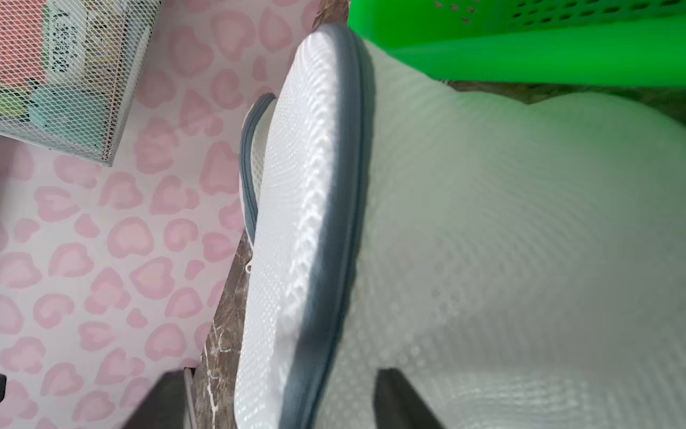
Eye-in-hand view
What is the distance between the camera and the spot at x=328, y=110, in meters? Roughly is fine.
0.10
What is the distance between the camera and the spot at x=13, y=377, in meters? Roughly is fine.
0.50
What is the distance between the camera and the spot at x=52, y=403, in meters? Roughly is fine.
0.54
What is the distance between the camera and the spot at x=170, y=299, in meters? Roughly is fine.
0.60
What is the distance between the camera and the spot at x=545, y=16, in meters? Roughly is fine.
0.24
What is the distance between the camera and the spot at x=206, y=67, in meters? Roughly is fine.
0.53
